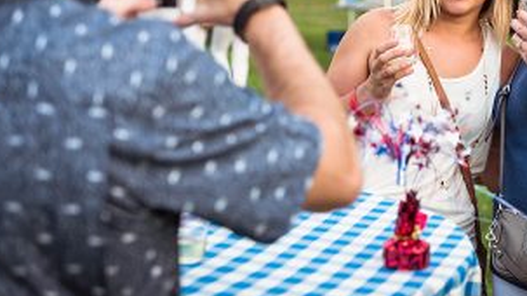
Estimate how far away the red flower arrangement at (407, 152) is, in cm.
197.9
